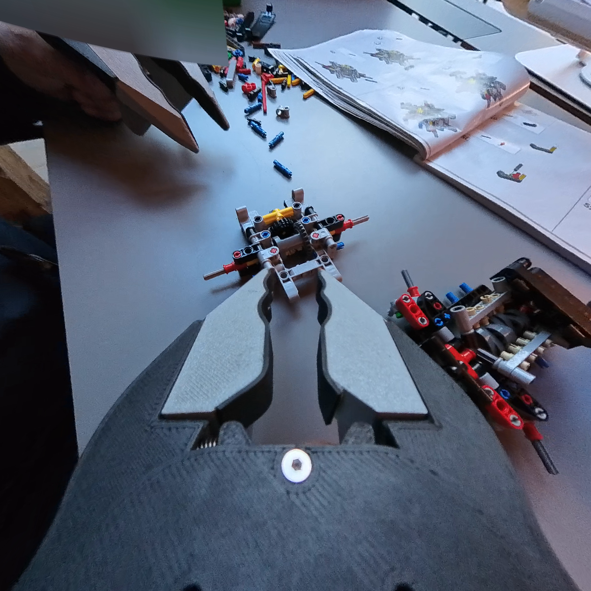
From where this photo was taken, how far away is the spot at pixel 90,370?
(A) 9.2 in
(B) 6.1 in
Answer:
(B)
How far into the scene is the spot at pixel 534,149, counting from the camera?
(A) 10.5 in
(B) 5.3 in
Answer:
(A)
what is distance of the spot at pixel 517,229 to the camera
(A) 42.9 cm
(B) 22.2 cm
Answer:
(B)
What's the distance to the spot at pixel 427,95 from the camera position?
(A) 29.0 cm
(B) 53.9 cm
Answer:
(A)
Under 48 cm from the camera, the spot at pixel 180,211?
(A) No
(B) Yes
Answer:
(B)
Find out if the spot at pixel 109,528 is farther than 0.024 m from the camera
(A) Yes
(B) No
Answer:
(A)
